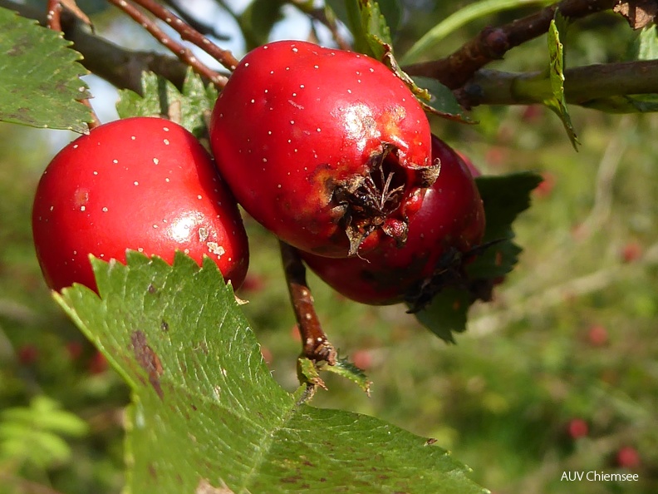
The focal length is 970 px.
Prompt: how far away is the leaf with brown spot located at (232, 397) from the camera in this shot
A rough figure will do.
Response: approximately 5 centimetres

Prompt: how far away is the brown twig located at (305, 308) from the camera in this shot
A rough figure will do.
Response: approximately 6 centimetres

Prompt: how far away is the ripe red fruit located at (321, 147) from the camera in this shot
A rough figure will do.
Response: approximately 5 centimetres

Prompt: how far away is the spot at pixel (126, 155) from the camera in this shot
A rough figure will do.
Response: approximately 5 centimetres

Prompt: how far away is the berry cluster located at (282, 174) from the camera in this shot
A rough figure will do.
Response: approximately 5 centimetres

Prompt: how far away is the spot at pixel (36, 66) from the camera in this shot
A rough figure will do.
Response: approximately 5 centimetres

